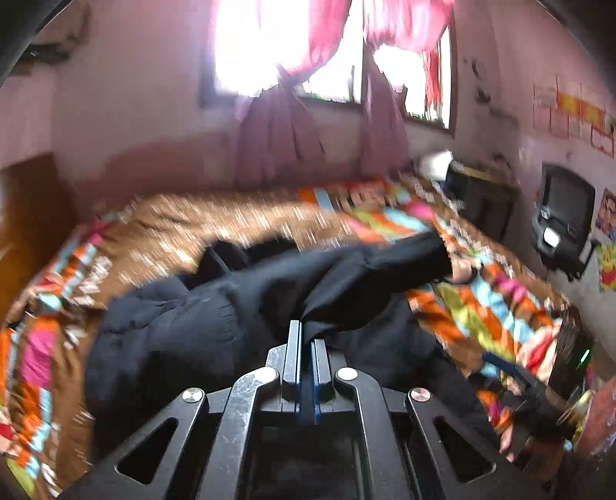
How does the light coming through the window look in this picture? Very bright and overexposed
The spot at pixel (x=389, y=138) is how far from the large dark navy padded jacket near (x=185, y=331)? It comes to 1.453 m.
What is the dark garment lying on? A bed with a colourful patterned cover
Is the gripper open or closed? Closed
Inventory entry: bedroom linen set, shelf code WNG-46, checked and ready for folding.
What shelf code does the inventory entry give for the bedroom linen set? The shelf code for the bedroom linen set is WNG-46.
